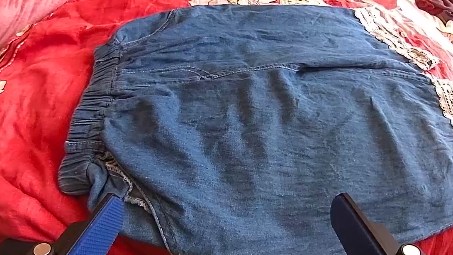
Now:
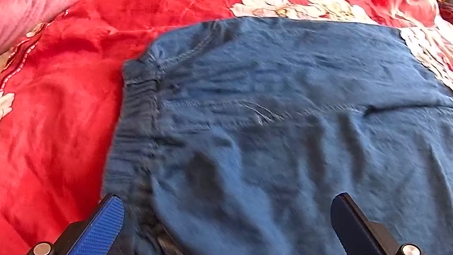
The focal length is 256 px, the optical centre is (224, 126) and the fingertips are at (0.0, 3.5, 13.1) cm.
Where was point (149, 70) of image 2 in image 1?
[114, 51]
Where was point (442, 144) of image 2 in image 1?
[387, 99]
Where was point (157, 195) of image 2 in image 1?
[108, 130]
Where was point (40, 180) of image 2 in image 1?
[24, 142]
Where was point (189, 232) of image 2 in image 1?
[129, 155]
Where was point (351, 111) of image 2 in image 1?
[282, 68]
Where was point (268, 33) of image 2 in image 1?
[215, 16]
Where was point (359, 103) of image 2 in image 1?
[291, 62]
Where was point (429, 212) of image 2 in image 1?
[370, 155]
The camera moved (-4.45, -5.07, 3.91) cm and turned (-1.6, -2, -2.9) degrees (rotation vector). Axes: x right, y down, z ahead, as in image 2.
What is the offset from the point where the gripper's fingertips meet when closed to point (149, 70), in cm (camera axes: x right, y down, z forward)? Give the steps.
Same point in image 1: (114, 51)
Lens distortion: too large to triangulate
Depth ≈ 24.1 cm
Right of the camera ≈ -7.4 cm
Down from the camera ≈ -5.5 cm
Offset = (right, down, depth) - fingertips = (-7.4, -5.5, 24.1) - (0.0, 3.5, 13.1) = (-7.4, -9.0, 11.0) cm
Is that point where the fingertips would close? no
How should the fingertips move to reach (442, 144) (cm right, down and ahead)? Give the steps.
Same point in image 1: (387, 99)
Lens distortion: too large to triangulate
Depth ≈ 20.9 cm
Right of the camera ≈ 24.5 cm
Down from the camera ≈ 2.0 cm
Offset = (right, down, depth) - fingertips = (24.5, 2.0, 20.9) - (0.0, 3.5, 13.1) = (24.5, -1.5, 7.8) cm
Is that point where the fingertips would close? no
